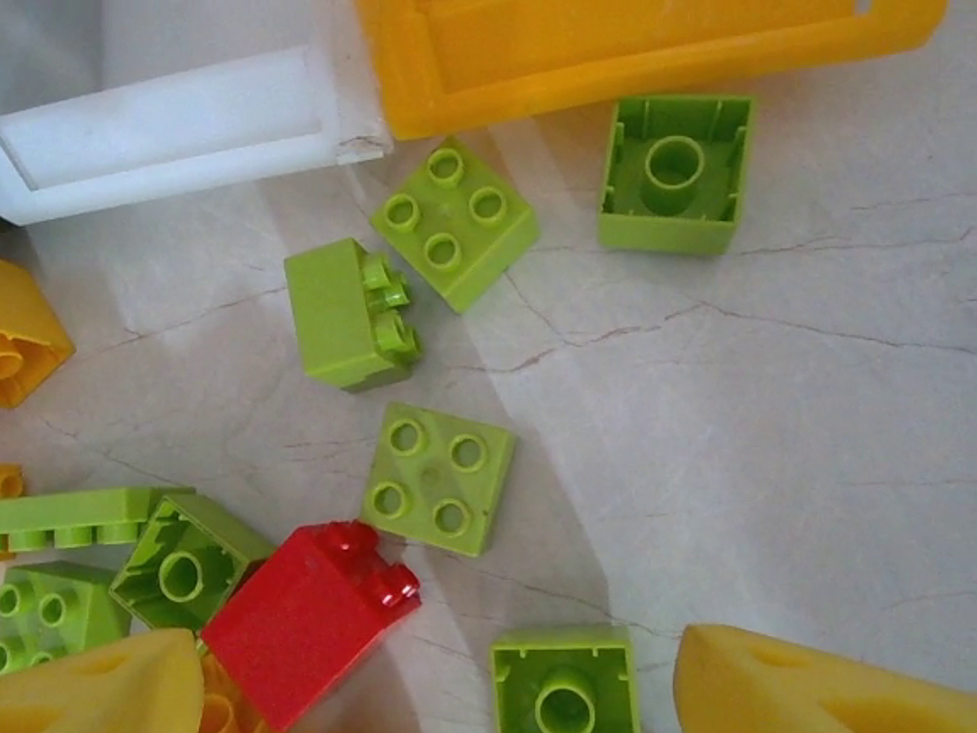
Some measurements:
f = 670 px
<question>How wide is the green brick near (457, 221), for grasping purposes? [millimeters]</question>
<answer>34</answer>
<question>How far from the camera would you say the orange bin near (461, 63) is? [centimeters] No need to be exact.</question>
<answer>15</answer>
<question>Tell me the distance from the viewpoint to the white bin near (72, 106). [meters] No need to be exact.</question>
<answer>0.17</answer>
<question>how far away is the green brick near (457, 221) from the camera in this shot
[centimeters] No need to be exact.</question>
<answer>17</answer>
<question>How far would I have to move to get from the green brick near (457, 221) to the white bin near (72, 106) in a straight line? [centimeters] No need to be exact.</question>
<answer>11</answer>
